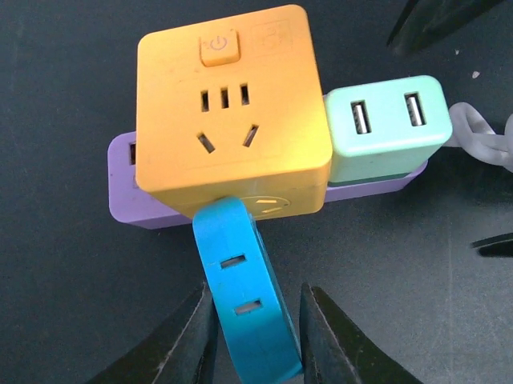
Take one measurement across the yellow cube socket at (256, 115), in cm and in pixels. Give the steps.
Real span ≈ 6.0 cm
Edge pixels: (136, 136), (323, 105)
Span in the image = √((323 − 136)² + (136 − 105)²) = 190 px
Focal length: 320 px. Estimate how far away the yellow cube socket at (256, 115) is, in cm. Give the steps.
Distance = focal length × real span / span in the image = 320 × 6.0 / 190 = 10.1 cm
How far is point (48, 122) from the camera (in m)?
0.212
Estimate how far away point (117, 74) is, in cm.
21.2
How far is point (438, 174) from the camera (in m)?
0.170
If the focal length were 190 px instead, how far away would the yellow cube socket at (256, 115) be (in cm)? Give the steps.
Distance = focal length × real span / span in the image = 190 × 6.0 / 190 = 6.0 cm
